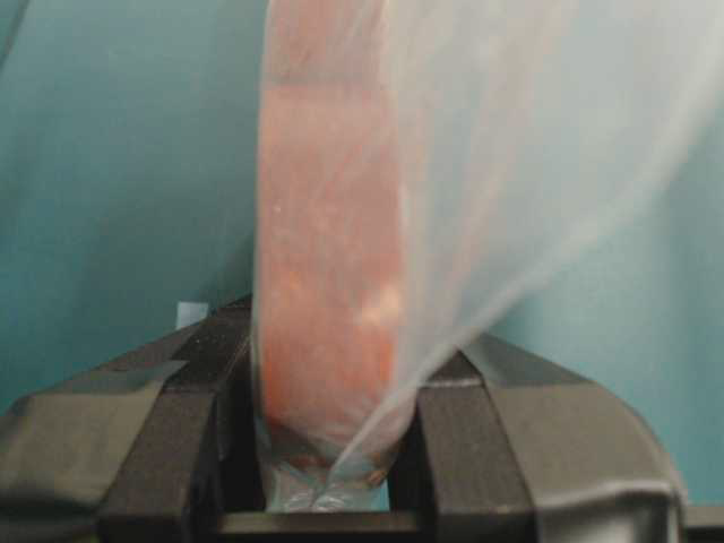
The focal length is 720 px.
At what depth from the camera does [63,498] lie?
0.207 feet

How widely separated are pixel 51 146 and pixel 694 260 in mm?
143

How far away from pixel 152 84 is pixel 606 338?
115mm

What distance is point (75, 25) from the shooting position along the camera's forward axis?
0.526ft

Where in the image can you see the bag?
(341, 226)

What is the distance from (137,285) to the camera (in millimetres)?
150

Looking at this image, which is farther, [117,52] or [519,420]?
[117,52]

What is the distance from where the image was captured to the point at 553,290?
17.5 centimetres

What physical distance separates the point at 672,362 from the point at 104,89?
0.138 m

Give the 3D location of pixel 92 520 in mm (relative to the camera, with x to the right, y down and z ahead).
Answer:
(-22, 22, 61)

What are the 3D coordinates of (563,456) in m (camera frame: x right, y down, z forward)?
(0.021, 0.018, 0.069)

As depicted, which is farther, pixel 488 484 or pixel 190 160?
pixel 190 160

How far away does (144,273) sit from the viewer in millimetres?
150

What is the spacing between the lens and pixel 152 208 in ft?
0.502

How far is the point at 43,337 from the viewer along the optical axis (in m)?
0.146

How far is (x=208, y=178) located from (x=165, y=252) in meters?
0.019

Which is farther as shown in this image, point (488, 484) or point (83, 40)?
point (83, 40)

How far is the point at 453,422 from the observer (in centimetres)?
7.6
